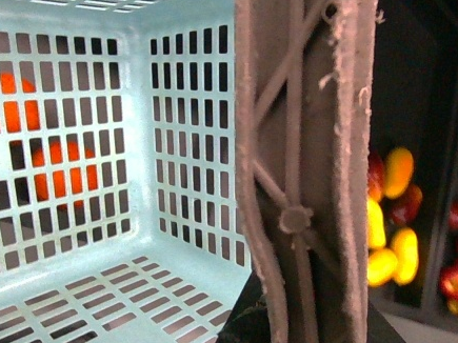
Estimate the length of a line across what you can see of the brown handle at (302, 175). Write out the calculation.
Real size ≈ 2.2 cm
Edge pixels: (235, 175), (365, 175)
Size in pixels = 365 - 235 = 130 px
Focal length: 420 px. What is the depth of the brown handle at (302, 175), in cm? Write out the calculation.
Depth = focal length × real size / size in pixels = 420 × 2.2 / 130 = 7.1 cm
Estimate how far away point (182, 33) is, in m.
0.311
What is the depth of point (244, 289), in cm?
8.6
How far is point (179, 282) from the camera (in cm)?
33.4
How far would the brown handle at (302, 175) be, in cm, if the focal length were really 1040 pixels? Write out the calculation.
Depth = focal length × real size / size in pixels = 1040 × 2.2 / 130 = 17.6 cm
